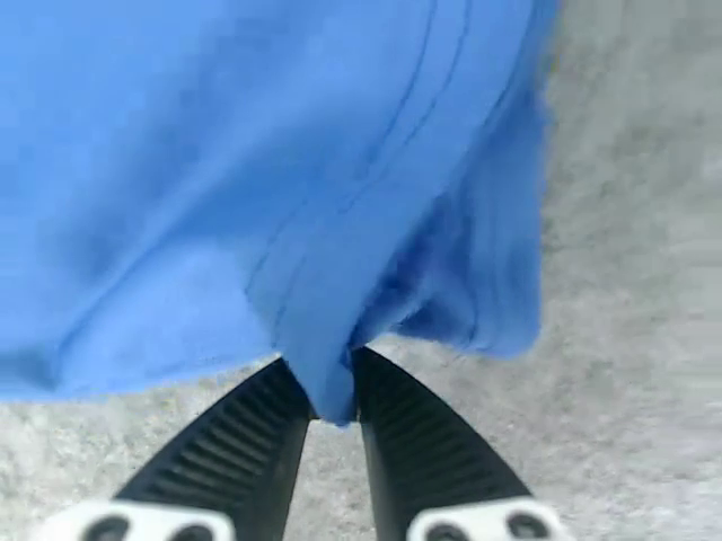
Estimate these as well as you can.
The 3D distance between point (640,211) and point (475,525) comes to 3.4 in.
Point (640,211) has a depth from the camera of 4.9 in.
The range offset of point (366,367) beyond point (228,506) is 1.6 in.
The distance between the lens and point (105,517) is 2.8 in.
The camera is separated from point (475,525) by 2.9 in.
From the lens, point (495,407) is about 6.2 in away.
